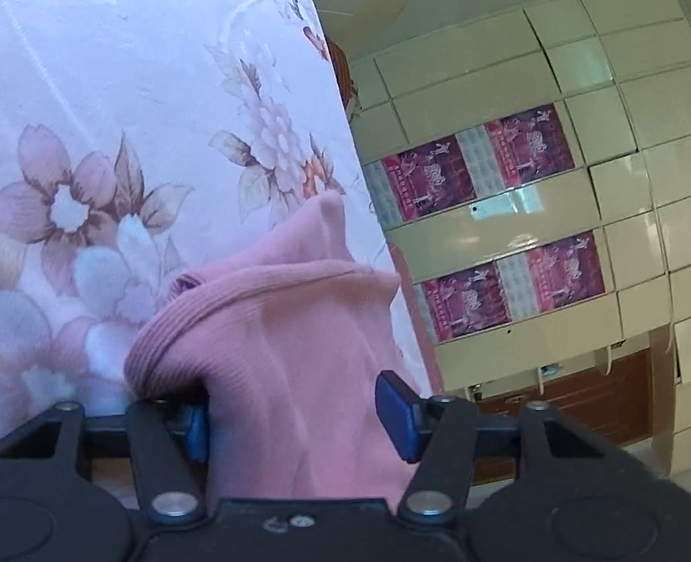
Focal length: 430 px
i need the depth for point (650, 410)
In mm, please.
~2708 mm
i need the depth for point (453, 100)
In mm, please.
~2234 mm
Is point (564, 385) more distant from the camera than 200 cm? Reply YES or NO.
YES
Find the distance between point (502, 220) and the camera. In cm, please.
~234.5 cm
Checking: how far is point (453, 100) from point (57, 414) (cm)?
~248.8 cm
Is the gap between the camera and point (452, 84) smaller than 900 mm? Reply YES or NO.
NO
